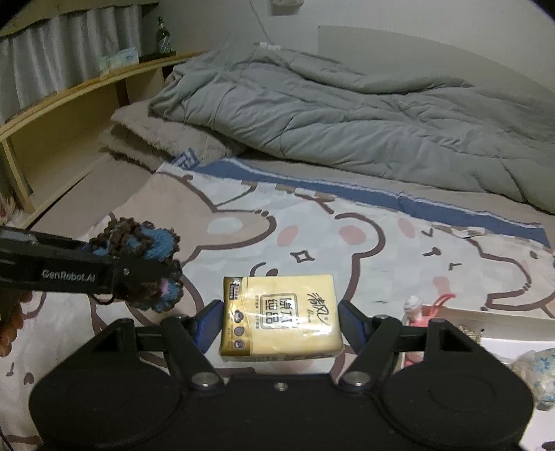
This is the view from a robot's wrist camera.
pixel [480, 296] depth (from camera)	30 cm
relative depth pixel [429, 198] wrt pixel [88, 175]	-13 cm
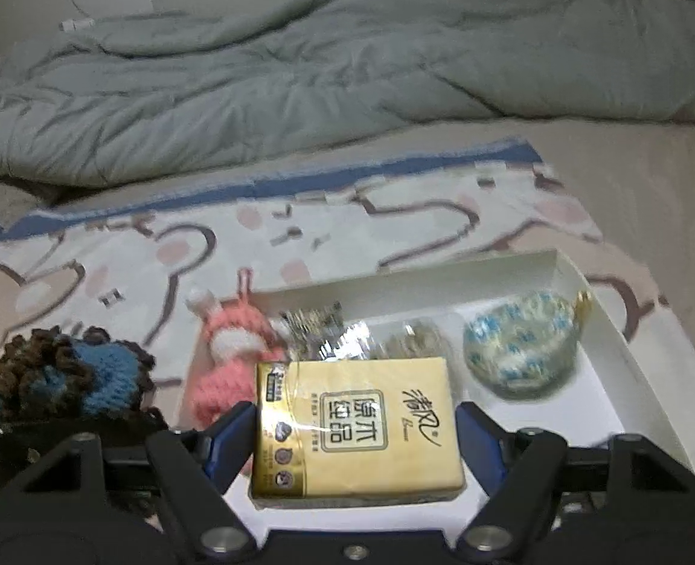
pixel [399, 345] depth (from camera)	32 cm
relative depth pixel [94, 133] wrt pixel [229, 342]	34 cm
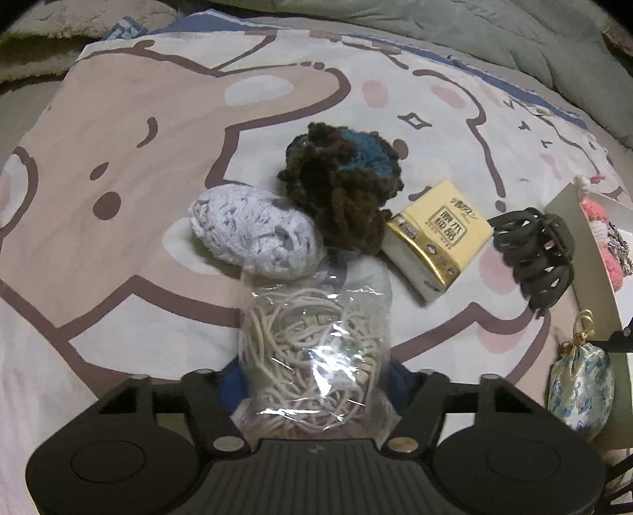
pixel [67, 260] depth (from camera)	15 cm
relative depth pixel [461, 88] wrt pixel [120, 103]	8 cm
